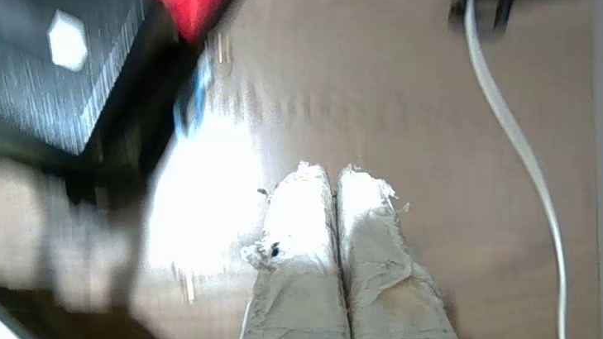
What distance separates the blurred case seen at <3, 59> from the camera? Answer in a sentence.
The depth is 49.3 cm.
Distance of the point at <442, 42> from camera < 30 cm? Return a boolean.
false
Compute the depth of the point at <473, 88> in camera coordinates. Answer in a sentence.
It's about 65.6 cm away.
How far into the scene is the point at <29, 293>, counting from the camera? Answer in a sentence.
The depth is 61.5 cm.
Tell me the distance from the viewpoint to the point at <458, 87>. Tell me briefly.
Depth: 65.6 cm.
